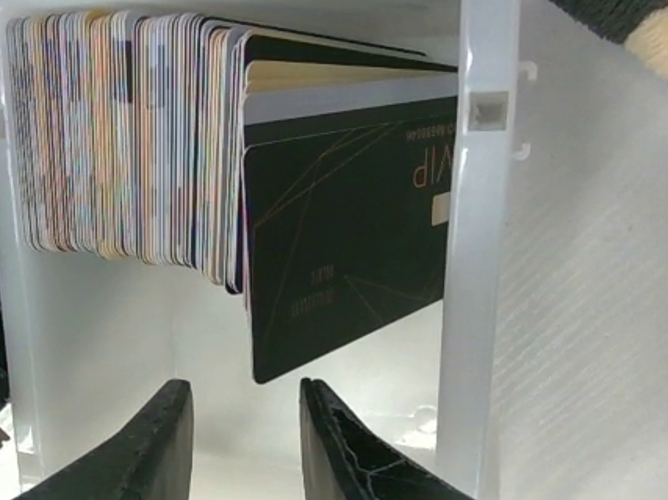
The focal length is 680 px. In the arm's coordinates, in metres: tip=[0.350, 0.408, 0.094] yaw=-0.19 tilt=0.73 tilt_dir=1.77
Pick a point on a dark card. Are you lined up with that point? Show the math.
Dark card: at (348, 172)
Spot straight below the gripper: (251, 384)
Gap right in the picture: about 0.017 m
Gap up in the picture: about 0.048 m
Picture right, in the arm's axes = (cos(yaw), sin(yaw)) = (cos(-0.19), sin(-0.19)) = (0.982, -0.189)
Picture up, in the arm's axes = (-sin(yaw), cos(yaw)) = (0.189, 0.982)
Move = gap right * picture right + gap up * picture up = 0.017 * (0.982, -0.189) + 0.048 * (0.189, 0.982) = (0.026, 0.044) m
New position = tip + move = (0.350, 0.408) + (0.026, 0.044) = (0.376, 0.452) m
Length of the move = sqrt(0.026^2 + 0.044^2) = 0.051 m
Lined up (within 0.02 m)? 0.051 >= 0.02, so no
